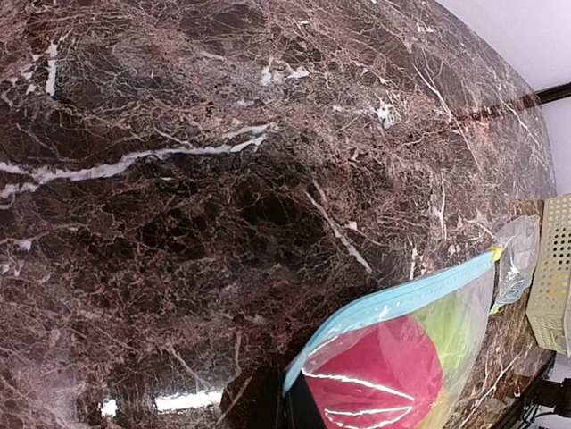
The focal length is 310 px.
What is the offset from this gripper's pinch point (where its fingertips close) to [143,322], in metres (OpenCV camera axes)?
(-0.080, 0.007, 0.066)

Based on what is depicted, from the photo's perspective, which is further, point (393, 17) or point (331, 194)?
point (393, 17)

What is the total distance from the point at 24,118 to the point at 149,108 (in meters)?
0.081

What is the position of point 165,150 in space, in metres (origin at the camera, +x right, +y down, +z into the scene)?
(-0.067, -0.039, 0.172)

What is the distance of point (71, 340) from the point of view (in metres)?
0.138

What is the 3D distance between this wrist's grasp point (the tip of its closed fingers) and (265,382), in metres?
0.113

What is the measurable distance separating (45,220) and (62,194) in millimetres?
18

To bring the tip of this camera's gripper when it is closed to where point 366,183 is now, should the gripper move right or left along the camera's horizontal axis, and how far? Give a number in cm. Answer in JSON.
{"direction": "right", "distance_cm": 6.8}

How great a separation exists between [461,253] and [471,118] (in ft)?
0.604

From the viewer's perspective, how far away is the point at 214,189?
18.4cm

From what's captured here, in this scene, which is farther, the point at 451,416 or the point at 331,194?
the point at 451,416

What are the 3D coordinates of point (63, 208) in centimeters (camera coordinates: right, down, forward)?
(-12.0, -0.4, 14.3)

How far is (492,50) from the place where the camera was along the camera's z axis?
0.430 meters

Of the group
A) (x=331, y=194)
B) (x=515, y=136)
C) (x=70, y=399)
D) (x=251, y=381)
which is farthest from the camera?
(x=515, y=136)

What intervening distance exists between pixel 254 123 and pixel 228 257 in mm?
89

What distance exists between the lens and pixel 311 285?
0.209 meters

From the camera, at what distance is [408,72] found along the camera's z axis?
281mm

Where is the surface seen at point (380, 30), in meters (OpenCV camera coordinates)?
(0.108, -0.194, 0.270)

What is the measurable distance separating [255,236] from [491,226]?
0.332 m

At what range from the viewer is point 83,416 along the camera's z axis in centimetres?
13.3

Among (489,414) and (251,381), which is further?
(489,414)

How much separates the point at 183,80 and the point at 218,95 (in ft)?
0.083

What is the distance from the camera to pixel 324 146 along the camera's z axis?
22.2 cm

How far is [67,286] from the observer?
140 millimetres

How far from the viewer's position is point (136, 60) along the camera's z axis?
0.541ft

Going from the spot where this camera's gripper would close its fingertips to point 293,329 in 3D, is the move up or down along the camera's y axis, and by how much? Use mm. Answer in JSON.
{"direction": "down", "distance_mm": 23}

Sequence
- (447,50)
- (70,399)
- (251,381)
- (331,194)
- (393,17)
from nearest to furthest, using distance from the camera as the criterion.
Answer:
(70,399)
(251,381)
(331,194)
(393,17)
(447,50)
